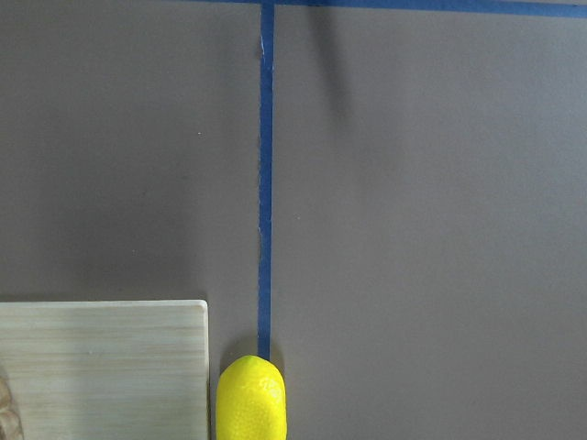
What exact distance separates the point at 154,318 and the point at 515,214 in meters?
0.299

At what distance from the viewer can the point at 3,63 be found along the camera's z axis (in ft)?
1.037

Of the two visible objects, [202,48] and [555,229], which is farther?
[555,229]

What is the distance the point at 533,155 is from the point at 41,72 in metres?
0.390

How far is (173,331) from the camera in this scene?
32.2 cm

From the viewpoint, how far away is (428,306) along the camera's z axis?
347 mm

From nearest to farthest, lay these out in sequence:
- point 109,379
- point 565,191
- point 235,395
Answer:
point 235,395, point 109,379, point 565,191

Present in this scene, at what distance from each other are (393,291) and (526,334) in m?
0.119

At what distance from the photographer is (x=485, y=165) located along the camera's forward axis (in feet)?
1.127

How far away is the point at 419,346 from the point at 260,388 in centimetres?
13.7

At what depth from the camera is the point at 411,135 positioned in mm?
338

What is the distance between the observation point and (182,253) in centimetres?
33.3

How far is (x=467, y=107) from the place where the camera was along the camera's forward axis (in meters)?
0.340

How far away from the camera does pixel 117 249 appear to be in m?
0.330

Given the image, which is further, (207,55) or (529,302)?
(529,302)

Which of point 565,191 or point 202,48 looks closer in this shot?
point 202,48

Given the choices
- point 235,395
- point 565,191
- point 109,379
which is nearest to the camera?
point 235,395

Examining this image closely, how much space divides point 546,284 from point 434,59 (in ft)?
0.680

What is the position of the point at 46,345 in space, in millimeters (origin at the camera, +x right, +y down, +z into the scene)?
(-185, 95, 316)

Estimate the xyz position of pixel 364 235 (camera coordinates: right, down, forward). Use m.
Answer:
(0.056, 0.013, 0.340)

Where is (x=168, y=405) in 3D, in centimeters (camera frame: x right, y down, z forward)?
(-9.7, 14.3, 32.5)

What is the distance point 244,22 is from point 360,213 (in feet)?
0.568

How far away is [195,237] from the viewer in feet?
1.091
